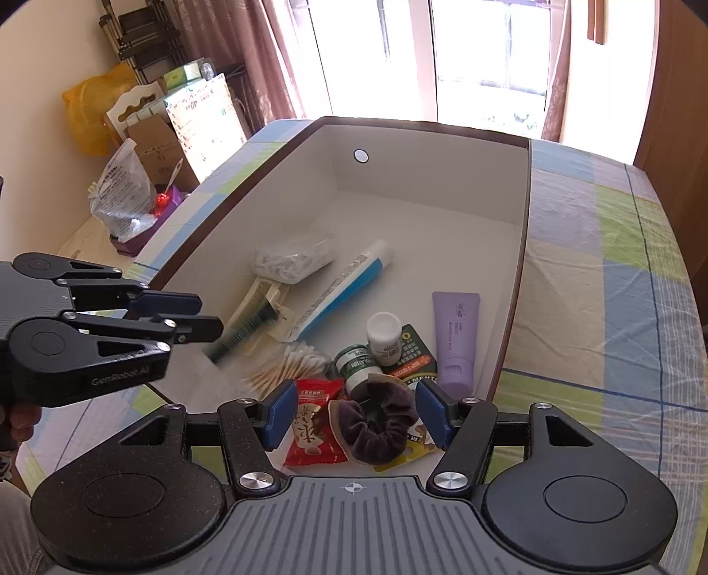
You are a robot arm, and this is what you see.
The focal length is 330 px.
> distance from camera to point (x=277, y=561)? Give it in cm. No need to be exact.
4 cm
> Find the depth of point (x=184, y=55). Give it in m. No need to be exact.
1.32 m
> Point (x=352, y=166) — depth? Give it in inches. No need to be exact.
15 in
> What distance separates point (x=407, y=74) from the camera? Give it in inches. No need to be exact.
54 in
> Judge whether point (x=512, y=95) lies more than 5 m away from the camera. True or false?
False
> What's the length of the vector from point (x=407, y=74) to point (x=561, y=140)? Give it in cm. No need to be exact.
85 cm
